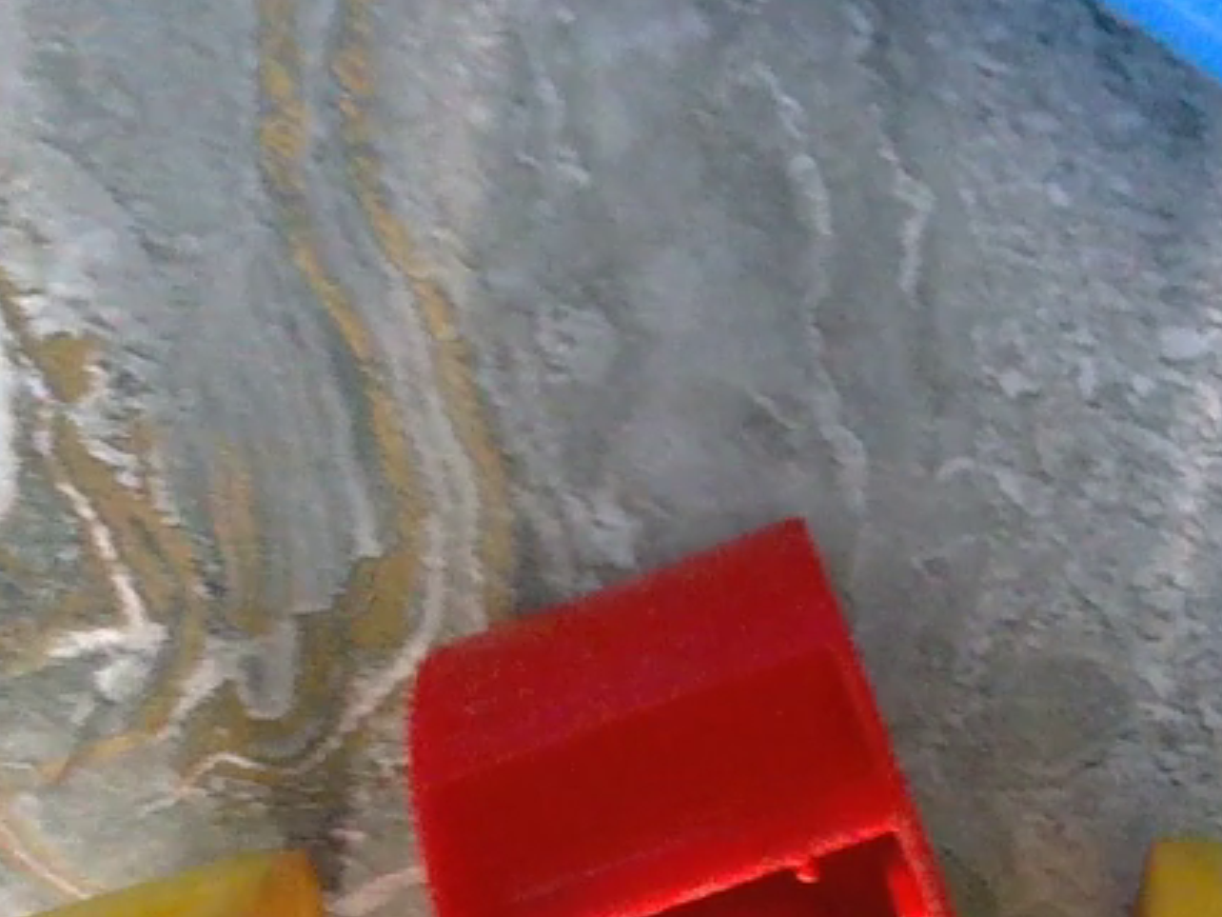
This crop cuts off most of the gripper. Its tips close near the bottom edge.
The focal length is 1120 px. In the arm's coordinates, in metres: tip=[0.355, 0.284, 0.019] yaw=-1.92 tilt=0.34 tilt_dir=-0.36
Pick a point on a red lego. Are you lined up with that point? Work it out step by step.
Red lego: at (675, 878)
Where the gripper would land: (733, 900)
Error right in the picture ≈ -0.003 m
Error up in the picture ≈ 0.012 m
Picture right, in the arm's axes = (cos(yaw), sin(yaw)) = (cos(-1.92), sin(-1.92)) = (-0.342, -0.940)
Picture up, in the arm's axes = (-sin(yaw), cos(yaw)) = (0.940, -0.342)
Move = error right × picture right + error up × picture up = -0.003 × (-0.342, -0.940) + 0.012 × (0.940, -0.342) = (0.012, -0.001) m
New position = tip + move = (0.355, 0.284) + (0.012, -0.001) = (0.367, 0.283) m
Length of the move = √(0.012² + (-0.001)²) = 0.012 m
Lined up (within 0.02 m)? 0.012 < 0.02, so yes
